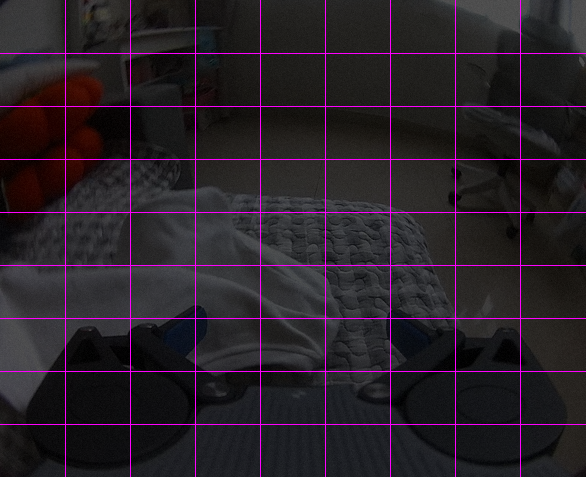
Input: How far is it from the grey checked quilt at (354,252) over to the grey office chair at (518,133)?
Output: 98.6 centimeters
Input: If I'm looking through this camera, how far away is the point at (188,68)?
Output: 151.6 centimeters
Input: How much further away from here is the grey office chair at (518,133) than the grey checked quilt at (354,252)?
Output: 42.2 centimeters
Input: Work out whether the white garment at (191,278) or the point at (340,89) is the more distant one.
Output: the point at (340,89)
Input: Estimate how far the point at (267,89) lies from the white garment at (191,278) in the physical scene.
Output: 193.5 centimeters
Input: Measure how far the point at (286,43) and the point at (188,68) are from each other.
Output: 67.9 centimeters
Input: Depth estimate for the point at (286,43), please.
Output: 153.1 centimeters
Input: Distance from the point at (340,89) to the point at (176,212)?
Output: 184.7 centimeters
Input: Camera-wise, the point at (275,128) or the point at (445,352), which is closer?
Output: the point at (445,352)
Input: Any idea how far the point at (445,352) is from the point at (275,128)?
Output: 181.5 centimeters
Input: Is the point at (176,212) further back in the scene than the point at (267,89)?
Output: no
